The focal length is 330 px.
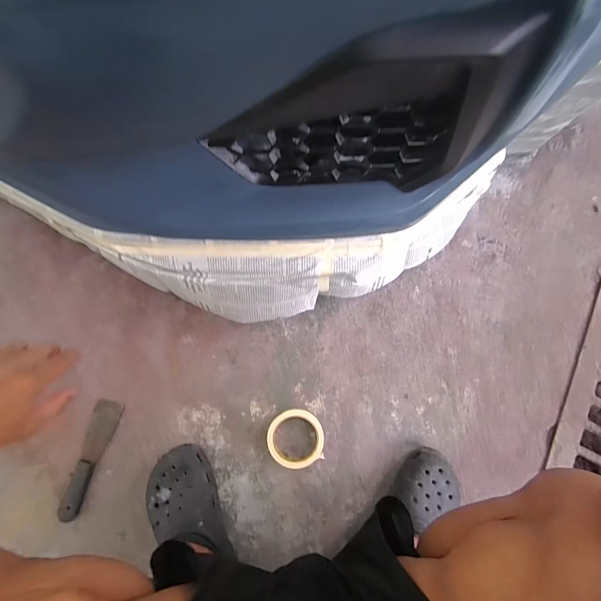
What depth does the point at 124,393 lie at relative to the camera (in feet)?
2.053

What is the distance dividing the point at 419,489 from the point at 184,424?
16.82 inches

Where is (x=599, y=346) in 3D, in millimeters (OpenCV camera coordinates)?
(591, 92, 653)

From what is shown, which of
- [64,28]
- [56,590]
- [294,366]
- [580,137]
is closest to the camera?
[64,28]

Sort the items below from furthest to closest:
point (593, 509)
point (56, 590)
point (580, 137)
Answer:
point (580, 137), point (56, 590), point (593, 509)

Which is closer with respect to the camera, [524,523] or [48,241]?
[524,523]

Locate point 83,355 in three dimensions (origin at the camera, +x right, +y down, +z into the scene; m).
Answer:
(-0.414, 0.104, 0.630)

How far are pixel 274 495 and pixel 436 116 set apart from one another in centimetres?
62.6

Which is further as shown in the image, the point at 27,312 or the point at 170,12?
the point at 27,312

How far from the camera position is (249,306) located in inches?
20.91

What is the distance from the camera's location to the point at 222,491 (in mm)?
587

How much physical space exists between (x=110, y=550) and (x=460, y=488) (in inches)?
24.52

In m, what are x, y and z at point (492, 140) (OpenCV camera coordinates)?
(0.211, -0.175, 0.362)

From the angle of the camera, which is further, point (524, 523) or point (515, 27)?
point (524, 523)

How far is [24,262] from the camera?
666mm

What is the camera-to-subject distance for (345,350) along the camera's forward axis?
0.642 meters

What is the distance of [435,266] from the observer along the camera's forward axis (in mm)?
686

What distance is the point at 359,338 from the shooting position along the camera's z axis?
2.132 ft

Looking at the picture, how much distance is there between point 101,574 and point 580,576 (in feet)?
1.237

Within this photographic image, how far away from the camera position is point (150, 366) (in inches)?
25.13

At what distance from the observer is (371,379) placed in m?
0.632

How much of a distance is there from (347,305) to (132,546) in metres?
0.570

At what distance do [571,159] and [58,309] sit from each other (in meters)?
1.170
